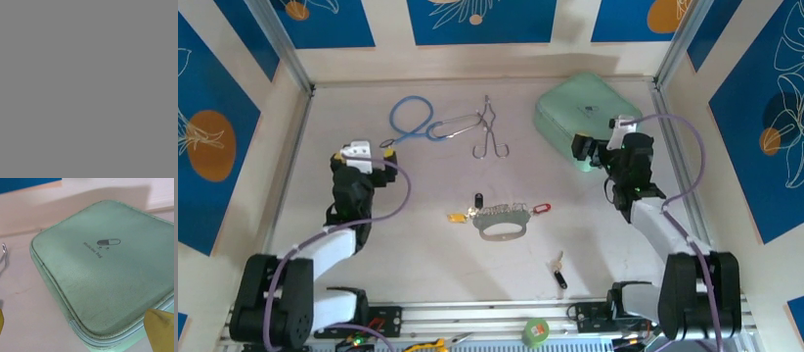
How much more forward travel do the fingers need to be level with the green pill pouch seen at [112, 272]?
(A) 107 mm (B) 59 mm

A

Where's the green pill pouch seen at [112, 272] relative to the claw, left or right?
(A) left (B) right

B

